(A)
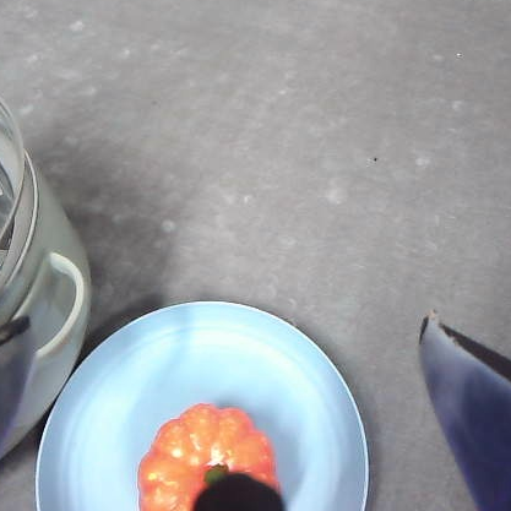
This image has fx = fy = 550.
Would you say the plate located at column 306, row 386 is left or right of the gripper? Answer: right
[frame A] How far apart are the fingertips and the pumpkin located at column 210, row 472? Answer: 19.3 centimetres
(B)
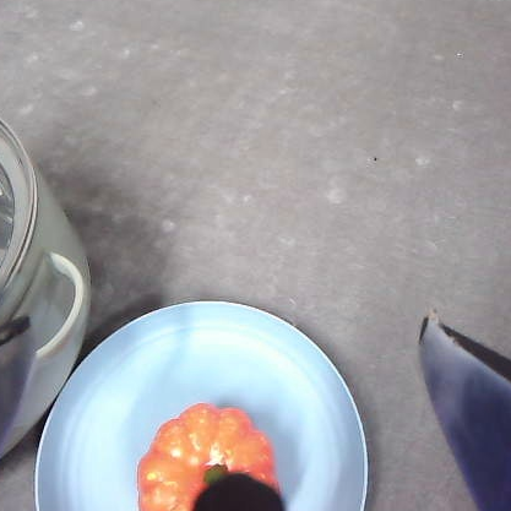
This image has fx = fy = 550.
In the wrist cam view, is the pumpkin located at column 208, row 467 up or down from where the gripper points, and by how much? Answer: 15.7 centimetres down
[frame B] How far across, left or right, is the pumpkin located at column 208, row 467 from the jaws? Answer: 1.1 centimetres to the left
